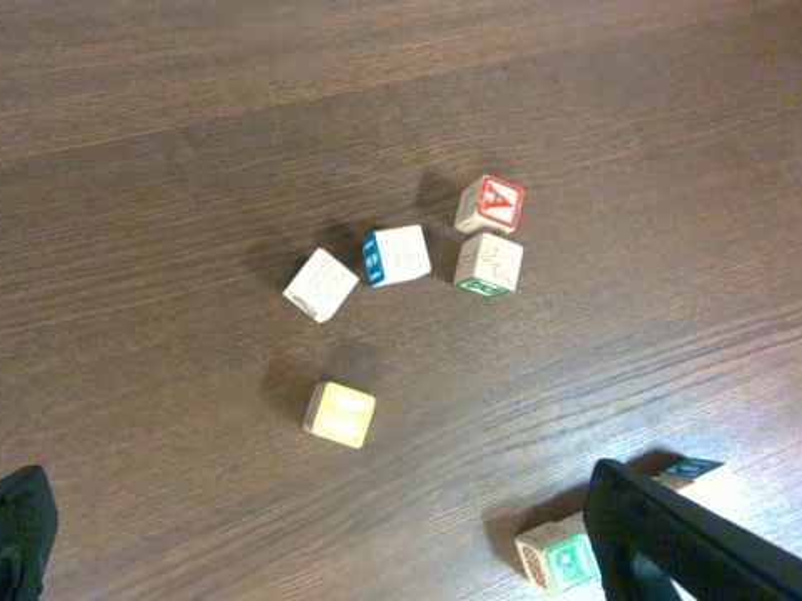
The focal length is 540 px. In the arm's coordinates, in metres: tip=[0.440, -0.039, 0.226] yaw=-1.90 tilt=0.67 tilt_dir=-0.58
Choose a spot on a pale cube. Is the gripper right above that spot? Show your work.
Pale cube: pixel (319, 286)
Spot straight below the gripper: (243, 431)
Offset right in the picture ≈ 0.039 m
Offset up in the picture ≈ 0.084 m
Picture right, in the arm's axes = (cos(yaw), sin(yaw)) = (cos(-1.90), sin(-1.90)) = (-0.323, -0.946)
Picture up, in the arm's axes = (-sin(yaw), cos(yaw)) = (0.946, -0.323)
Move = offset right · picture right + offset up · picture up = 0.039 · (-0.323, -0.946) + 0.084 · (0.946, -0.323) = (0.067, -0.064) m
Target = tip + move = (0.440, -0.039) + (0.067, -0.064) = (0.507, -0.103) m
Distance to move = √(0.067² + (-0.064)²) = 0.093 m
Lined up (within 0.02 m)? 0.093 ≥ 0.02, so no
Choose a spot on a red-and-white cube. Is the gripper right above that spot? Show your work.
Red-and-white cube: pixel (492, 199)
Spot straight below the gripper: (243, 431)
Offset right in the picture ≈ 0.152 m
Offset up in the picture ≈ 0.147 m
Picture right, in the arm's axes = (cos(yaw), sin(yaw)) = (cos(-1.90), sin(-1.90)) = (-0.323, -0.946)
Picture up, in the arm's axes = (-sin(yaw), cos(yaw)) = (0.946, -0.323)
Move = offset right · picture right + offset up · picture up = 0.152 · (-0.323, -0.946) + 0.147 · (0.946, -0.323) = (0.090, -0.191) m
Target = tip + move = (0.440, -0.039) + (0.090, -0.191) = (0.530, -0.230) m
Distance to move = √(0.090² + (-0.191)²) = 0.211 m
Lined up (within 0.02 m)? 0.211 ≥ 0.02, so no
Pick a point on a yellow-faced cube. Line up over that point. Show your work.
Yellow-faced cube: pixel (343, 408)
Spot straight below the gripper: (243, 431)
Offset right in the picture ≈ 0.054 m
Offset up in the picture ≈ 0.014 m
Picture right, in the arm's axes = (cos(yaw), sin(yaw)) = (cos(-1.90), sin(-1.90)) = (-0.323, -0.946)
Picture up, in the arm's axes = (-sin(yaw), cos(yaw)) = (0.946, -0.323)
Move = offset right · picture right + offset up · picture up = 0.054 · (-0.323, -0.946) + 0.014 · (0.946, -0.323) = (-0.004, -0.056) m
Target = tip + move = (0.440, -0.039) + (-0.004, -0.056) = (0.436, -0.095) m
Distance to move = √((-0.004)² + (-0.056)²) = 0.056 m
Lined up already (within 0.02 m)? 0.056 ≥ 0.02, so no
